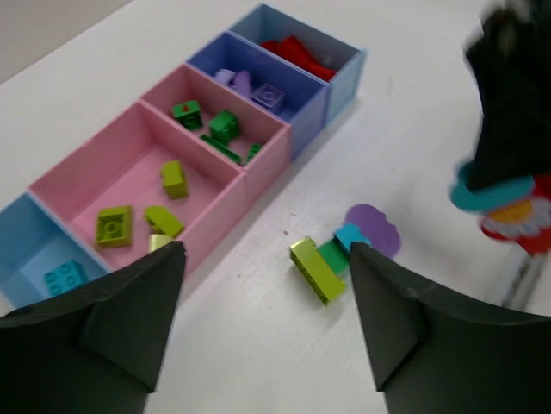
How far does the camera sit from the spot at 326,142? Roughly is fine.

~44 cm

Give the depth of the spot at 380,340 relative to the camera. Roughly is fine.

~10 cm

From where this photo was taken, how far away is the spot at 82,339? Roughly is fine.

~7 cm

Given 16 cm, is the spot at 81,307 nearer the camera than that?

yes

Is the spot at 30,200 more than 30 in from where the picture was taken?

no

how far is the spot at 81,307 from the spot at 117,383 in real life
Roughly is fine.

~3 cm

